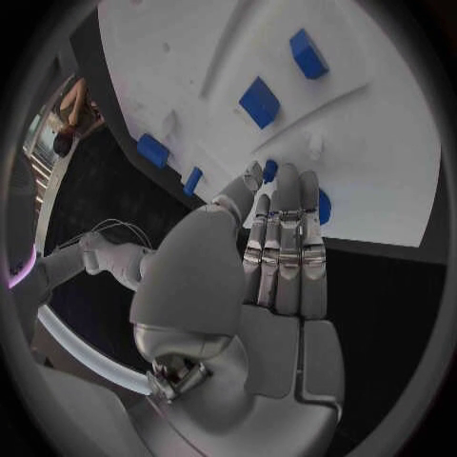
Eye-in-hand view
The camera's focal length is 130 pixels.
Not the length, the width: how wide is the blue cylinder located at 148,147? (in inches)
1.2 in

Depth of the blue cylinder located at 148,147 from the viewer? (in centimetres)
18.4 cm

